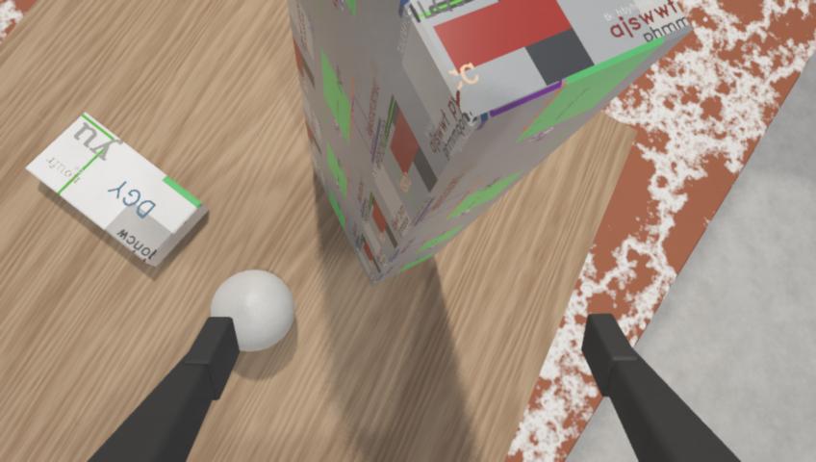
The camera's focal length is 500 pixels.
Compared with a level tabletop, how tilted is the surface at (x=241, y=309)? 8°
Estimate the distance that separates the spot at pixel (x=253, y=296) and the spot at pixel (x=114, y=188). 9.8 cm
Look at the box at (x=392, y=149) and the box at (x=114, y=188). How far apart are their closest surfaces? 6.1 cm
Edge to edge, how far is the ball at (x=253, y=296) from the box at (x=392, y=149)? 4.0 cm
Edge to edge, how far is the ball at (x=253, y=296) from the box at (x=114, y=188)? 3.8 cm
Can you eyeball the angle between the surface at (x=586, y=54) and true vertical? 90°
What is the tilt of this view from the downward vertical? 15°
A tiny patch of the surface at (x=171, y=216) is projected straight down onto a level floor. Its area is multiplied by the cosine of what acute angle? 0°
